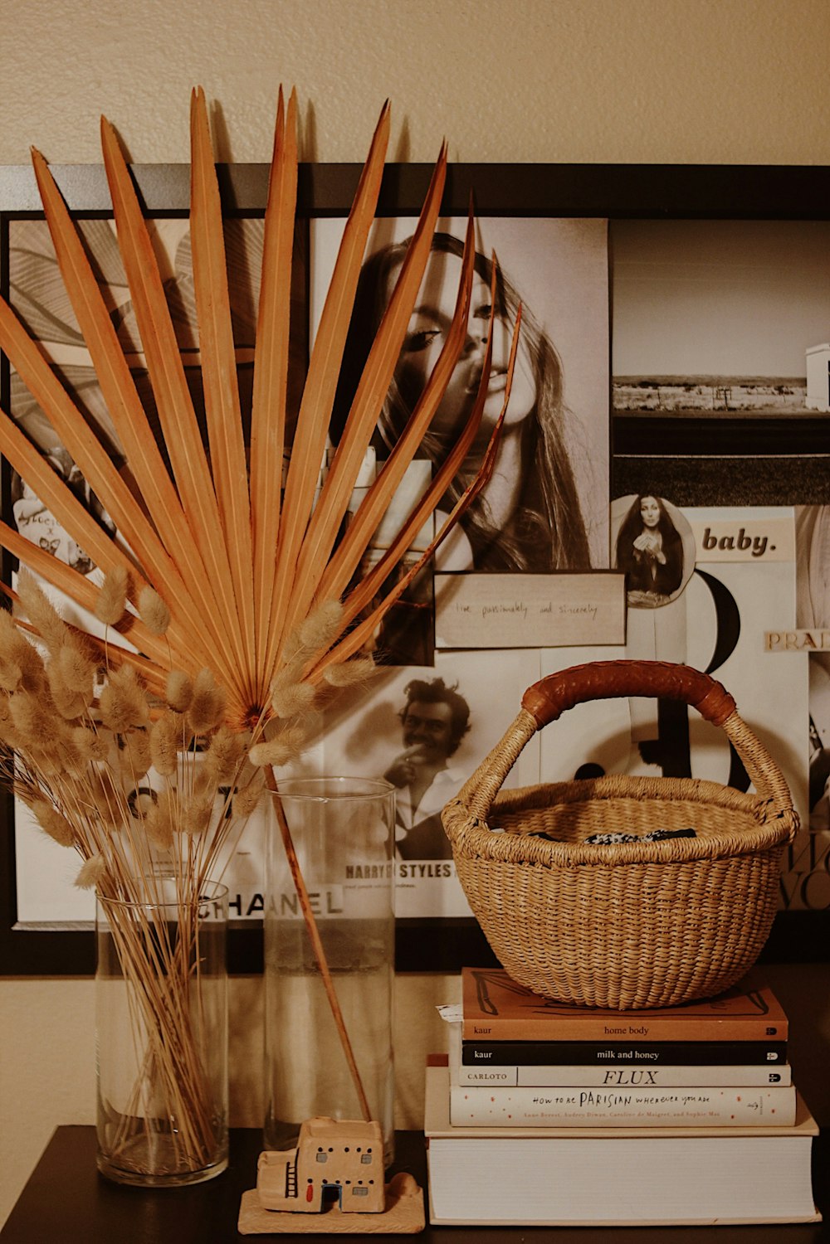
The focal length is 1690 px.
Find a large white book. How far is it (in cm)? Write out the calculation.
Position in the image: (615, 1171)
Endpoints: (428, 1167), (809, 1178)
Apparent size = √((809 - 428)² + (1178 - 1167)²) = 381 px
Real size ≈ 22.6 cm
Distance = focal length × real size / apparent size = 1690 × 22.6 / 381 = 100.2 cm
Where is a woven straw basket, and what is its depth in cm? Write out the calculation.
Position in the image: (633, 885)
Endpoints: (454, 855), (780, 857)
Apparent size = √((780 - 454)² + (857 - 855)²) = 326 px
Real size ≈ 19.4 cm
Distance = focal length × real size / apparent size = 1690 × 19.4 / 326 = 100.6 cm
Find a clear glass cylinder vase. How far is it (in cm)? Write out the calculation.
Position in the image: (329, 957)
Endpoints: (295, 1144), (333, 778)
Apparent size = √((333 - 295)² + (1144 - 778)²) = 368 px
Real size ≈ 23.6 cm
Distance = focal length × real size / apparent size = 1690 × 23.6 / 368 = 108.4 cm
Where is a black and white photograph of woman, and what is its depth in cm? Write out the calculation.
Position in the image: (544, 383)
Endpoints: (446, 223), (559, 566)
Apparent size = √((559 - 446)² + (566 - 223)²) = 361 px
Real size ≈ 24.9 cm
Distance = focal length × real size / apparent size = 1690 × 24.9 / 361 = 116.6 cm
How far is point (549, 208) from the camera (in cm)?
114.8
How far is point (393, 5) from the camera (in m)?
1.160
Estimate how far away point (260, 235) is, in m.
1.150
